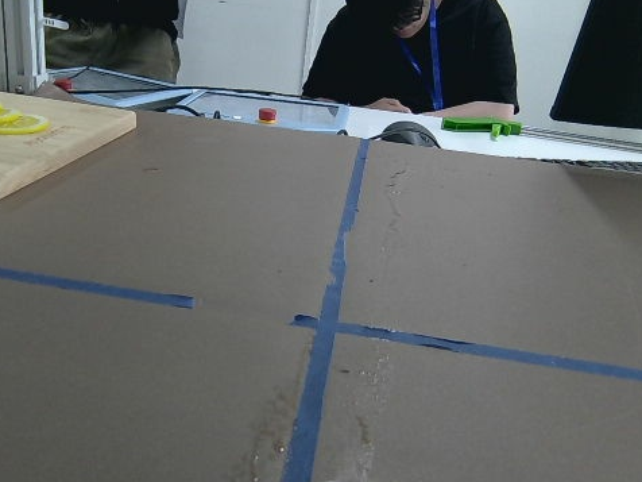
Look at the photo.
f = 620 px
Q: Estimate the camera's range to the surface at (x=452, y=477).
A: 238 mm
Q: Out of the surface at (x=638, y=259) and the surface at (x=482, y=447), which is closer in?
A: the surface at (x=482, y=447)
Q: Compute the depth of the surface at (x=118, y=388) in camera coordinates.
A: 261 mm
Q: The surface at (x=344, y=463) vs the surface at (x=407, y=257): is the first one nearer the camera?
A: yep
